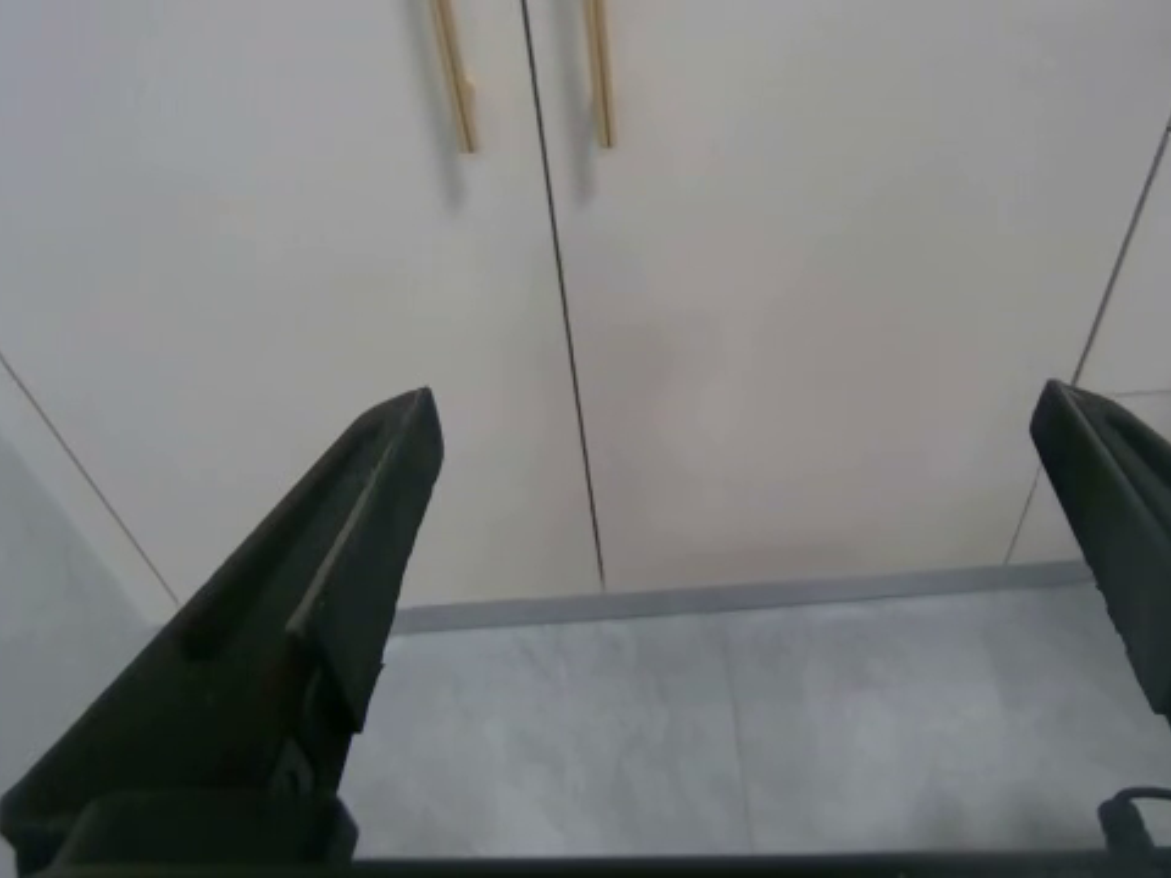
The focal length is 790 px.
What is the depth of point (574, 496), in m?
0.719
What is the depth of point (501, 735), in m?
0.836
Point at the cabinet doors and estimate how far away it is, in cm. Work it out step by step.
Position in the image: (833, 269)
Edge pixels: (572, 295), (1103, 295)
Apparent size = 1103 − 572 = 531 px
Actual size ≈ 41.2 cm
Depth = focal length × actual size ÷ apparent size = 790 × 41.2 ÷ 531 = 61.3 cm
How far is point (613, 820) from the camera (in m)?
0.772
